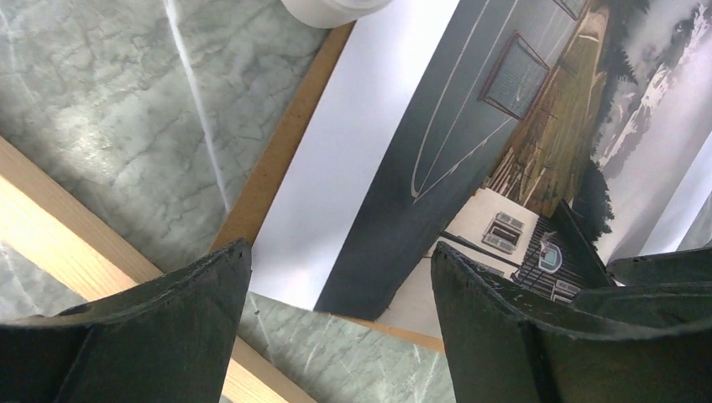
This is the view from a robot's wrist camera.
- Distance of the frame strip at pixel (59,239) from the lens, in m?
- 0.110 m
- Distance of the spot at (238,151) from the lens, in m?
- 0.143 m
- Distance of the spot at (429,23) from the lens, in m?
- 0.153 m
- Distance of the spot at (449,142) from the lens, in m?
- 0.174 m
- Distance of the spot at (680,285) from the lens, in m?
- 0.156 m
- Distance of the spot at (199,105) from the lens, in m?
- 0.133 m
